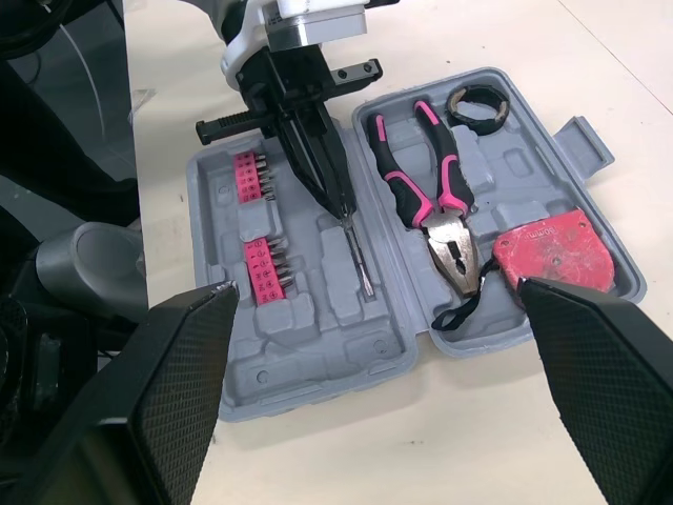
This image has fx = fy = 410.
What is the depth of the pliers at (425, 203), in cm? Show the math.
True size ≈ 5.0 cm
Endpoints: (397, 213), (469, 188)
Apparent size = √((469 - 397)² + (213 - 188)²) = 76 px
Distance from the camera = focal length · true size / apparent size = 410 · 5.0 / 76 = 27.0 cm
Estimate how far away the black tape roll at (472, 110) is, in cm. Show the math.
True size ≈ 4.4 cm
Endpoints: (447, 110), (509, 110)
Apparent size = 509 - 447 = 62 px
Distance from the camera = focal length · true size / apparent size = 410 · 4.4 / 62 = 29.1 cm
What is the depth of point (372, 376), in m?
0.22
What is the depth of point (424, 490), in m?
0.21
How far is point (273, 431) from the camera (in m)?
0.23
